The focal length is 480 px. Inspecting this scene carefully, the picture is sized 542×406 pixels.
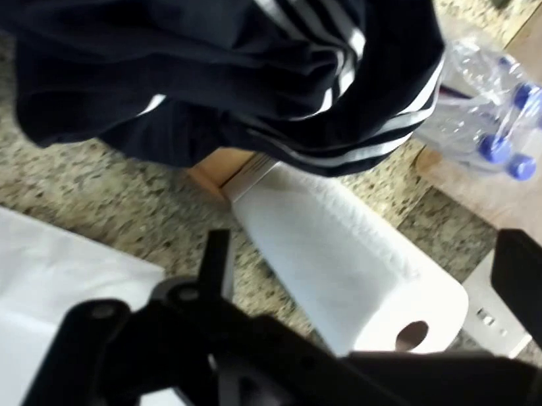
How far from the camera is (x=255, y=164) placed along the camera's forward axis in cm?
58.8

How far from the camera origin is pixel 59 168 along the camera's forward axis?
50.9cm

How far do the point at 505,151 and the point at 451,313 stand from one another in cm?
19.6

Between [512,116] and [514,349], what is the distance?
0.996 feet

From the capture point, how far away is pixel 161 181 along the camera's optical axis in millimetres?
568

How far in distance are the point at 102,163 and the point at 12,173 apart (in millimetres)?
87

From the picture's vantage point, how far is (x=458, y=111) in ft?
1.717

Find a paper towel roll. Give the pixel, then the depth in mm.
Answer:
[340, 259], 469 mm

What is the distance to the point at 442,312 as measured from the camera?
1.503 feet

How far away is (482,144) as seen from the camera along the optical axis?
53.0cm

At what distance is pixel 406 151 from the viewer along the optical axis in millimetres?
699

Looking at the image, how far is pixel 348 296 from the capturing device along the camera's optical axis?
44.8 cm

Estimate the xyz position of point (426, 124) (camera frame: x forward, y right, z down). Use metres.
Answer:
(0.544, 0.176, -0.089)

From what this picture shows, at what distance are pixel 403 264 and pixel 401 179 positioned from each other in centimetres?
30.1

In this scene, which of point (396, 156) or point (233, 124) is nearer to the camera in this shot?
point (233, 124)

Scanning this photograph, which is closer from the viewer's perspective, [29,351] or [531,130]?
[29,351]

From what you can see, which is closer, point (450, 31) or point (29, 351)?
point (29, 351)

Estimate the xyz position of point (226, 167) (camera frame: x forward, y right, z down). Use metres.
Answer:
(0.588, -0.054, -0.043)
